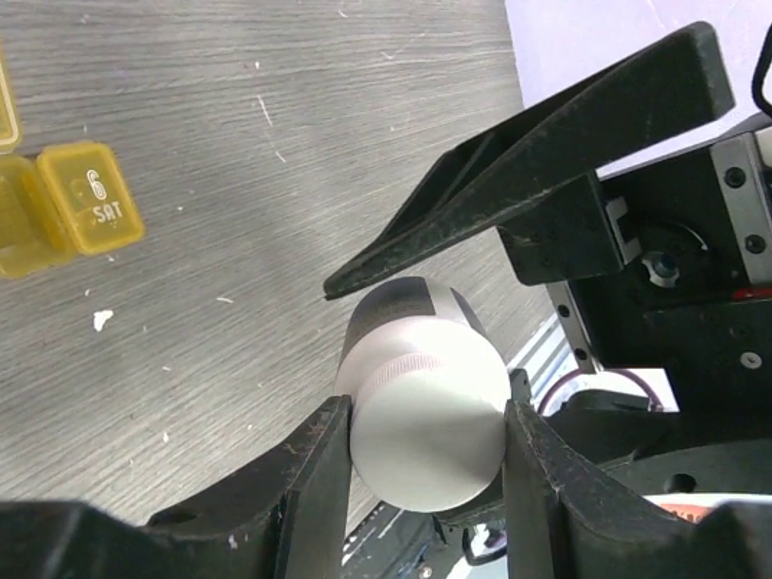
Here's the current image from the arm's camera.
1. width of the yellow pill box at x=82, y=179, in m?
Roughly 0.028 meters
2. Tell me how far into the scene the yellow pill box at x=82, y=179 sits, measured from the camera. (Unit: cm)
Roughly 21.7 centimeters
